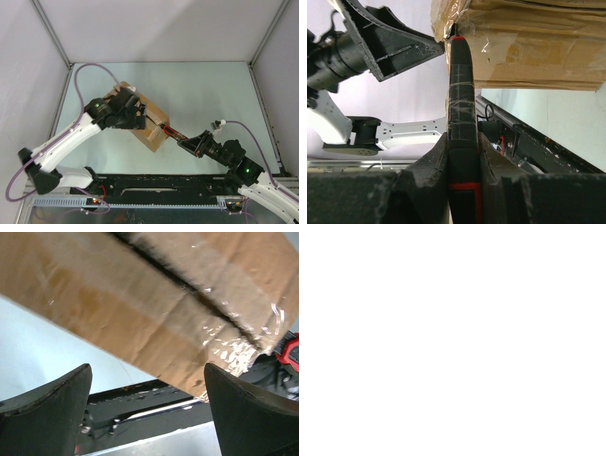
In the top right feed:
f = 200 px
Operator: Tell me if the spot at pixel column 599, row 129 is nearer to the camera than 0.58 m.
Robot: yep
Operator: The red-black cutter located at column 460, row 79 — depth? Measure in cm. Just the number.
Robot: 12.8
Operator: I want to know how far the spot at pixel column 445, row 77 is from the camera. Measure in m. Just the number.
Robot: 0.821
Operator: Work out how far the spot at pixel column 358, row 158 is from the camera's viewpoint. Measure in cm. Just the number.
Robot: 82.8
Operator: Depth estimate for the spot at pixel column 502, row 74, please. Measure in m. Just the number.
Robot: 0.223
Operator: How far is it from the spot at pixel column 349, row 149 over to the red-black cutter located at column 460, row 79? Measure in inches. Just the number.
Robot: 18.3
